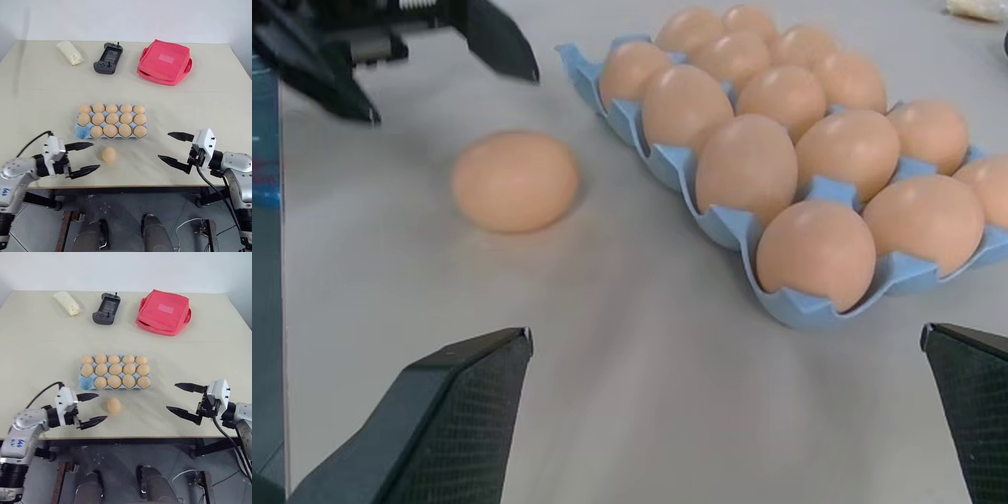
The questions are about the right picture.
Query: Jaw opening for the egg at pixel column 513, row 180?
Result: Approximately 5.1 cm.
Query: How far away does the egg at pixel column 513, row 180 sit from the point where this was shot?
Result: Approximately 23.3 cm.
